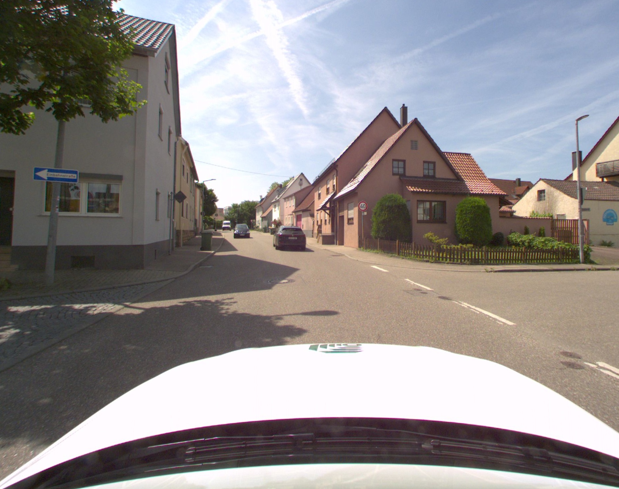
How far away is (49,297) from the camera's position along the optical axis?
6.90 metres

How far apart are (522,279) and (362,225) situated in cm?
1058

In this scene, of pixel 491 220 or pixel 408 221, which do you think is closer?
pixel 408 221

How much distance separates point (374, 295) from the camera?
7.06m

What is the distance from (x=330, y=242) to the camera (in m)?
25.5

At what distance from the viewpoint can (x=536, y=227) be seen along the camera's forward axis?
20.0 metres

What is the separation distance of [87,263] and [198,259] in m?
4.21

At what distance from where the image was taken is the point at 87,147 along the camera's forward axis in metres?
9.74

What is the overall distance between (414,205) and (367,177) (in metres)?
3.27

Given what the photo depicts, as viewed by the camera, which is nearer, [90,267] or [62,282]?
[62,282]

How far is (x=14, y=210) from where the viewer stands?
9.30 metres

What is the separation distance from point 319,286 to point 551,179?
26568 mm

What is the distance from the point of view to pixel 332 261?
545 inches

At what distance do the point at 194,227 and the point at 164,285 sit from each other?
29.8m

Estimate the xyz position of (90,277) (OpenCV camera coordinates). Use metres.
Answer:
(-5.54, 0.81, 8.77)

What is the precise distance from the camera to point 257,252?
1791 cm

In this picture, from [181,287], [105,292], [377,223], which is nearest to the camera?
[105,292]

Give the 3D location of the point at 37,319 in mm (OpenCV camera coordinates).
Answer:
(-4291, 1162, 5561)

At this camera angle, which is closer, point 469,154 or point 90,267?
point 90,267

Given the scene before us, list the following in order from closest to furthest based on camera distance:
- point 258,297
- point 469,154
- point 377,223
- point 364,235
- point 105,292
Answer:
point 258,297 < point 105,292 < point 377,223 < point 364,235 < point 469,154

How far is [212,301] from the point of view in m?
6.70

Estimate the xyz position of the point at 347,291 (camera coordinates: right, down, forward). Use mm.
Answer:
(891, 1057, 7502)

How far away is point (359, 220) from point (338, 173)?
6.34m
